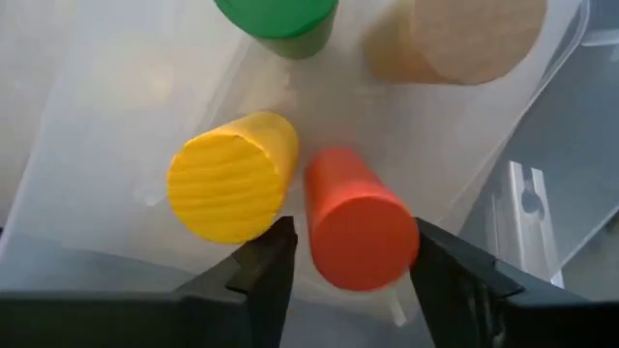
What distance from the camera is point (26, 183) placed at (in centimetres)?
14.4

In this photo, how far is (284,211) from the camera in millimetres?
148

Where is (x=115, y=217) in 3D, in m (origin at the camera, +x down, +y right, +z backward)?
(0.020, -0.096, -0.151)

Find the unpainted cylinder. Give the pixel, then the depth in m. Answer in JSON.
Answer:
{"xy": [464, 38], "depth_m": 0.065}

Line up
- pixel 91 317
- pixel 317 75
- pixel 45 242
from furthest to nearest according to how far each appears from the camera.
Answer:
pixel 45 242 → pixel 317 75 → pixel 91 317

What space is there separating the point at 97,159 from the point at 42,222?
0.045m

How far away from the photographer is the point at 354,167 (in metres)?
0.103

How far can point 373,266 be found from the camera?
80 mm

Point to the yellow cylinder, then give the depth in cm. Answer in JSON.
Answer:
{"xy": [230, 176], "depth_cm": 6.9}

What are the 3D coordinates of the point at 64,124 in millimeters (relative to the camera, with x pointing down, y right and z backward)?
(-23, -109, -136)

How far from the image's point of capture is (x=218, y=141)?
6.6cm

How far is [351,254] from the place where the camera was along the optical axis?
79 mm

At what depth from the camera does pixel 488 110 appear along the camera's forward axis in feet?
0.454

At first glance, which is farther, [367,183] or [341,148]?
[341,148]

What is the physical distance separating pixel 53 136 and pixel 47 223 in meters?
0.045

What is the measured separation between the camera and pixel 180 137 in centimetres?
13.9

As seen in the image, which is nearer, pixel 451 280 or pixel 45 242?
pixel 451 280

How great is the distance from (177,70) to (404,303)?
15.7 centimetres

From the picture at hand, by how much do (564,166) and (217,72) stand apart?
0.543 feet
